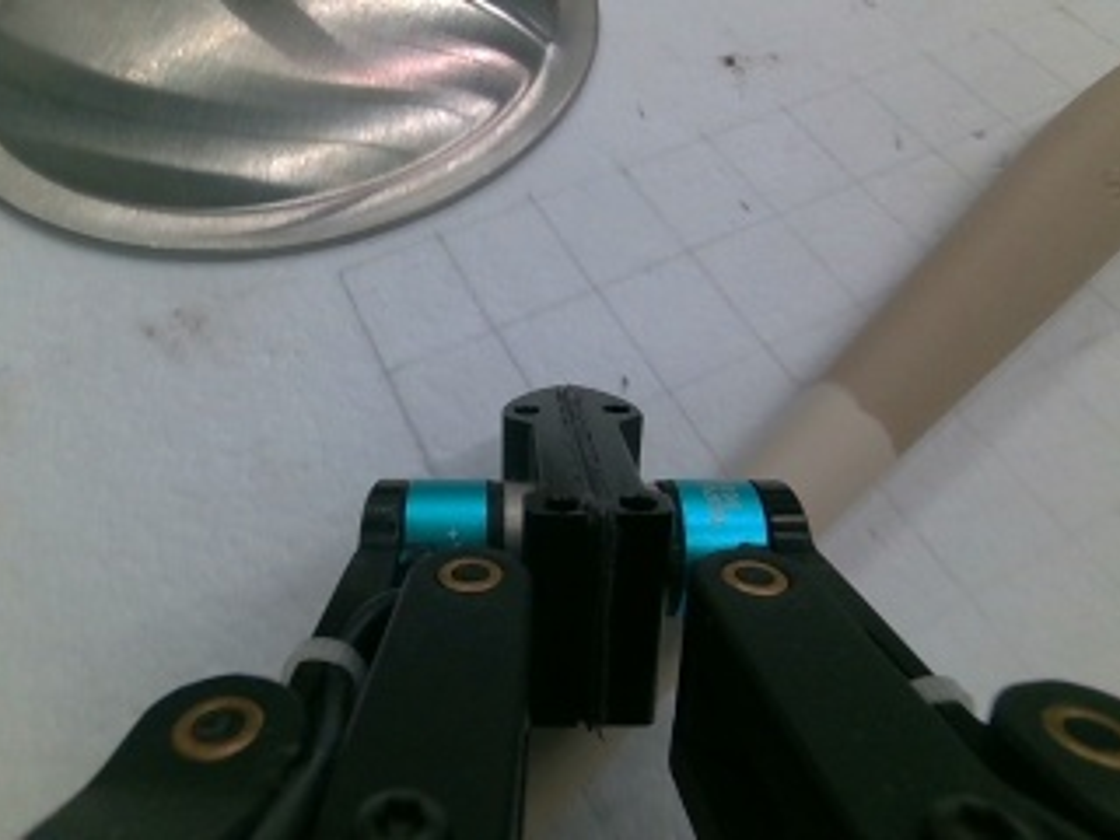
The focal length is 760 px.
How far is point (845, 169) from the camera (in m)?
0.15
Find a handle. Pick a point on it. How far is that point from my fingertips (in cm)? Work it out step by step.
Where the fingertips would meet: at (555, 470), depth ≈ 11.4 cm
Handle: at (1009, 260), depth ≈ 12.4 cm
Ahead = object depth - fingertip depth = 12.4 - 11.4 = 1.0 cm
Right of the fingertips ≈ 7.6 cm
Down from the fingertips ≈ -3.4 cm
Straight-line distance = √(ahead² + right² + down²) = √(1.0² + 7.6² + (-3.4)²) = 8.4 cm
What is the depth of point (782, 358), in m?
0.13
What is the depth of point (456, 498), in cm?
8.0
